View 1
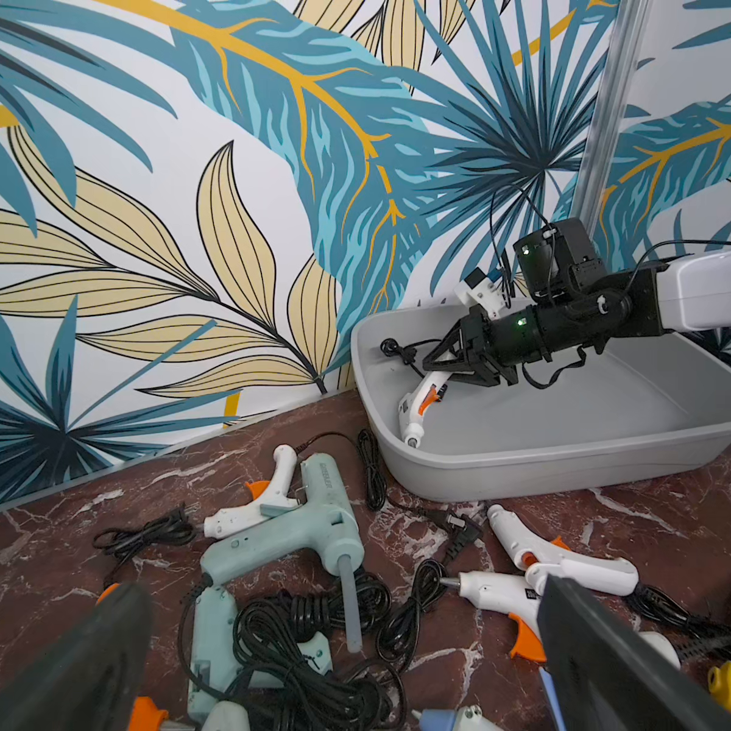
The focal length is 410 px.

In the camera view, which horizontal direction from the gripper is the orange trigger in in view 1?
right
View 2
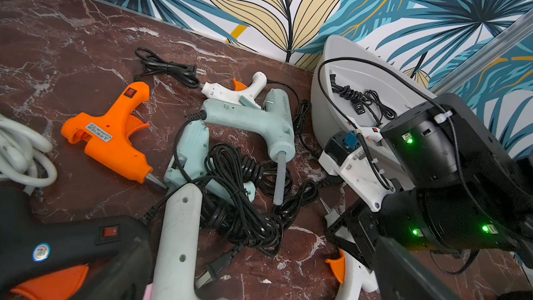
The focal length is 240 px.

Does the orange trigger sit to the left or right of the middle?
left
